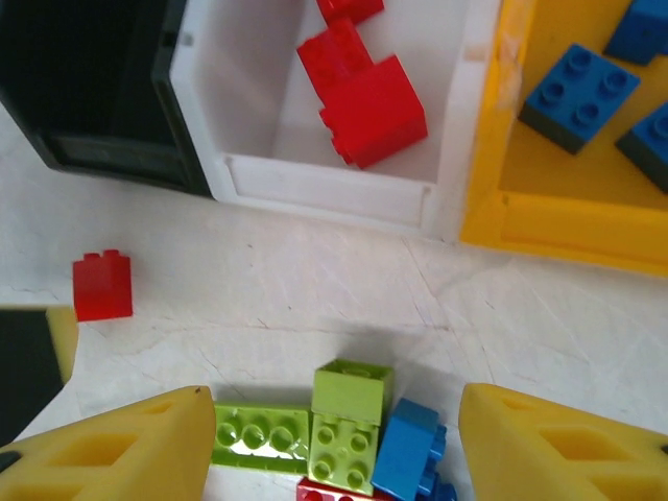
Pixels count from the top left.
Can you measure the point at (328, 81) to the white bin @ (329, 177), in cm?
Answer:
5.9 cm
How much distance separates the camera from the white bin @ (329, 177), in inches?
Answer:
6.9 in
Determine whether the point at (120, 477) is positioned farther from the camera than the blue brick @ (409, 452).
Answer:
No
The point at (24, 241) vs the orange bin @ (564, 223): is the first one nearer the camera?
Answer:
No
